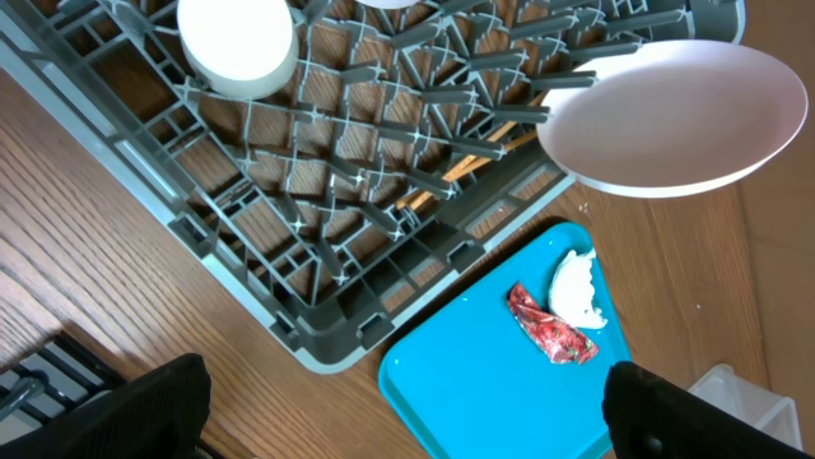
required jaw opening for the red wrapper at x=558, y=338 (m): 0.041
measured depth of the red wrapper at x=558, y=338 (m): 0.506
